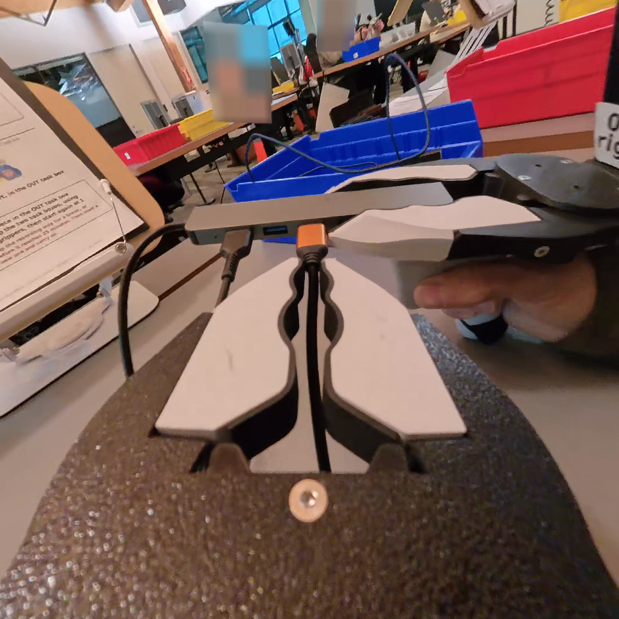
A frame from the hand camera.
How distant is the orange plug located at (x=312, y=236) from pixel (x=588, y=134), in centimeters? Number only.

48.7

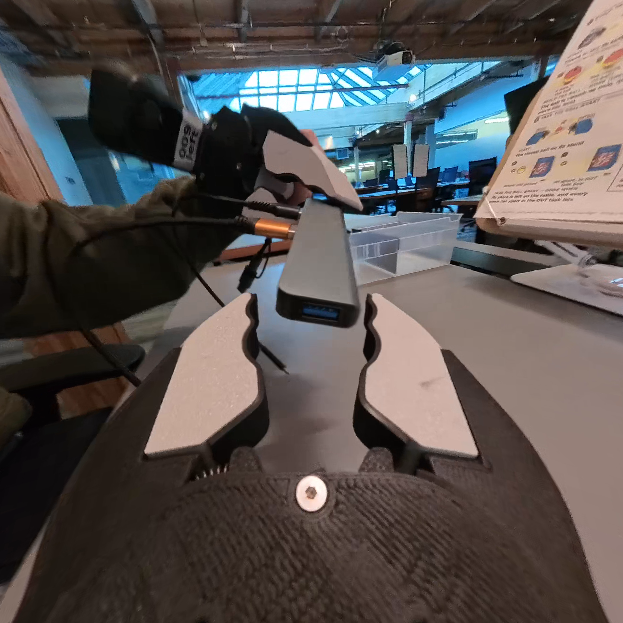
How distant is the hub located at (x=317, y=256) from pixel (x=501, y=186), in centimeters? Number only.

42.6

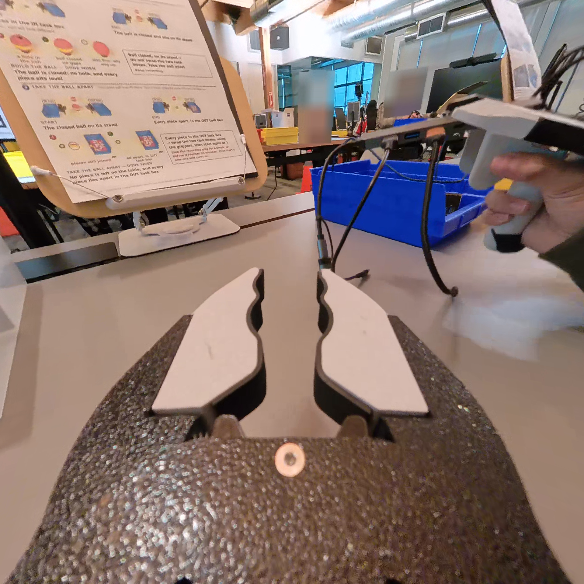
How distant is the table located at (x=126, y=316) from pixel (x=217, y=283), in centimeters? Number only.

11.4

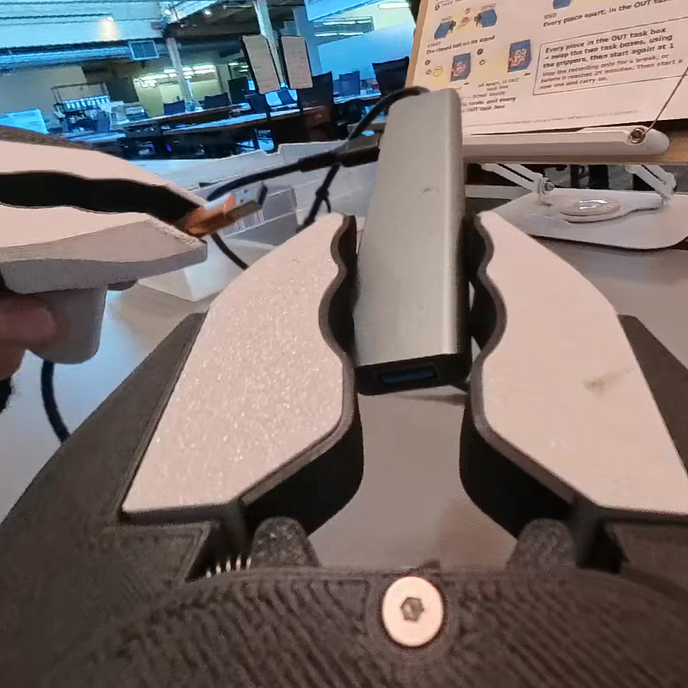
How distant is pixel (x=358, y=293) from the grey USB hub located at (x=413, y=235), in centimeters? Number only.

2.2

